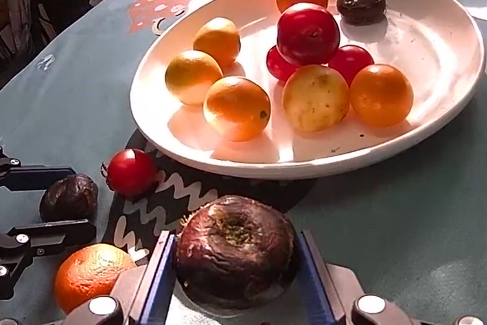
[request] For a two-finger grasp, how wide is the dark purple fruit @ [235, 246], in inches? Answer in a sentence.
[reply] The dark purple fruit @ [235, 246] measures 1.5 inches across.
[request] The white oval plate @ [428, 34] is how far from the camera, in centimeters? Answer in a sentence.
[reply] The white oval plate @ [428, 34] has a depth from the camera of 22.6 centimeters.
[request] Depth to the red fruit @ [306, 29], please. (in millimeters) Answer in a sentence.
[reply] The distance between the lens and the red fruit @ [306, 29] is 182 millimeters.
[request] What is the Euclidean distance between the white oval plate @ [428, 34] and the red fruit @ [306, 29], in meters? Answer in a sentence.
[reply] The estimated distance from the red fruit @ [306, 29] to the white oval plate @ [428, 34] is 0.119 meters.
